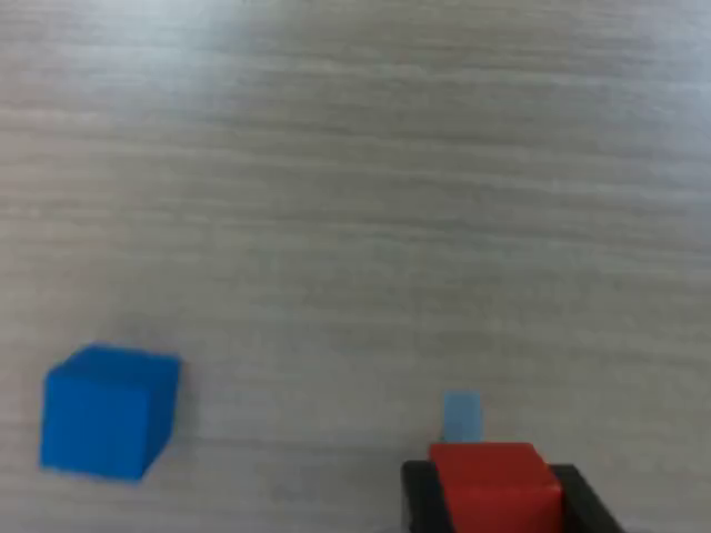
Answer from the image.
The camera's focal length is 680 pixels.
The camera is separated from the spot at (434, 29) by 17.0 cm.
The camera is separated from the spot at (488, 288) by 18.3 cm.
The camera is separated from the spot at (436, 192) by 17.8 cm.
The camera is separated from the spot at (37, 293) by 18.6 cm.
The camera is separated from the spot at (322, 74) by 17.3 cm.
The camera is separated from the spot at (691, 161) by 17.5 cm.
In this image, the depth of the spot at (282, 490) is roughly 19.6 cm.
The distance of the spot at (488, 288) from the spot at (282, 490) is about 8.2 cm.
